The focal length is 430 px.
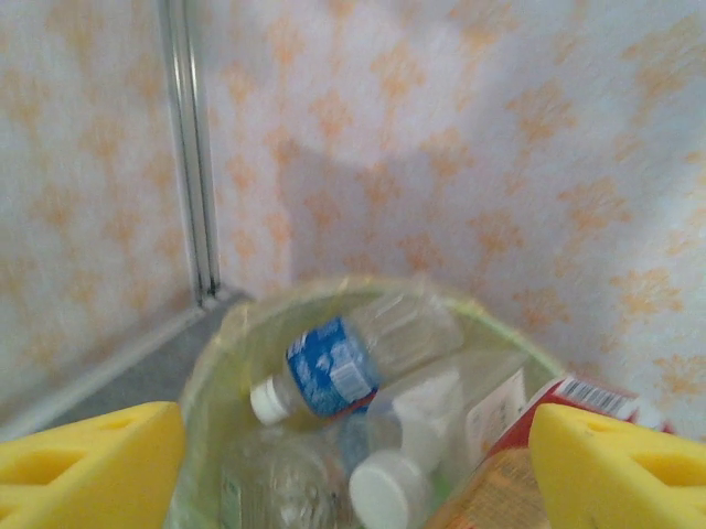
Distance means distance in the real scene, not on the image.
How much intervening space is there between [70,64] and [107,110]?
6.2 cm

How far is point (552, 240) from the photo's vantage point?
41.4 cm

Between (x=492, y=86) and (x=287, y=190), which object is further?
(x=287, y=190)

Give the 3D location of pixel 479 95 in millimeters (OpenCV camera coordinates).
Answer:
(110, -150, 389)

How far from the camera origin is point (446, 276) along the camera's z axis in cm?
50.0

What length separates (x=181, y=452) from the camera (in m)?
0.093

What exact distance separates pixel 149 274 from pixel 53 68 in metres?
0.313

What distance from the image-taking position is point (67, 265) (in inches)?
21.31

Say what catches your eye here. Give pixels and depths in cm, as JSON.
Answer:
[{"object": "orange-labelled bottle", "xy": [513, 479], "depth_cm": 18.6}]

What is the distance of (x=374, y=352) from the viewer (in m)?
0.297

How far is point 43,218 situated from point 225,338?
0.359m

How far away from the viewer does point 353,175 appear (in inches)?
19.95

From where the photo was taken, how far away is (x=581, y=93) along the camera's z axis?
345mm

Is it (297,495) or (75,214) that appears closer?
(297,495)

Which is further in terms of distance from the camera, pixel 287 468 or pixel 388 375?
pixel 388 375

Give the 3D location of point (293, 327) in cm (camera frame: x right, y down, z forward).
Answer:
(-4.9, 5.2, 33.3)

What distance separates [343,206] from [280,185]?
0.102 metres

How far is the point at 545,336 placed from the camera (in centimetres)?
46.5
